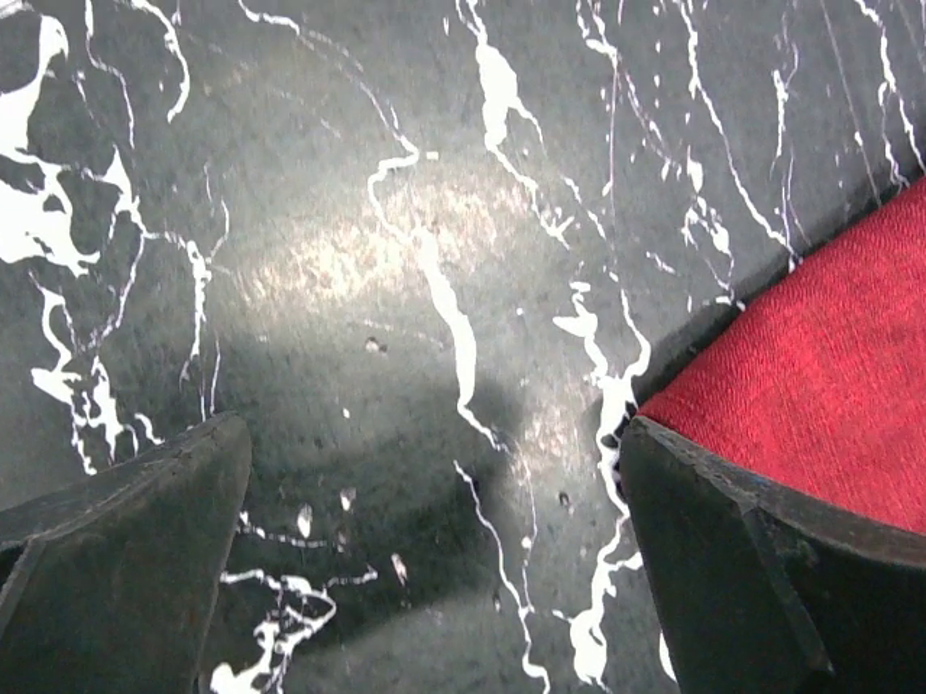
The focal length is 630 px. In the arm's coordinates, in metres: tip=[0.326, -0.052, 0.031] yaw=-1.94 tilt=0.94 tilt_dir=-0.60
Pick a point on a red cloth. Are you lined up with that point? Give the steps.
Red cloth: pixel (874, 389)
Spot straight below the gripper: (412, 420)
Gap right in the image ≈ 0.135 m
Gap up in the image ≈ 0.007 m
Image right, in the arm's axes = (cos(yaw), sin(yaw)) = (cos(-1.94), sin(-1.94)) = (-0.361, -0.933)
Image up, in the arm's axes = (-sin(yaw), cos(yaw)) = (0.933, -0.361)
Move = gap right × image right + gap up × image up = 0.135 × (-0.361, -0.933) + 0.007 × (0.933, -0.361) = (-0.042, -0.128) m
New position = tip + move = (0.326, -0.052) + (-0.042, -0.128) = (0.284, -0.180) m
Length of the move = √((-0.042)² + (-0.128)²) = 0.135 m
Lined up (within 0.02 m)? 0.135 ≥ 0.02, so no
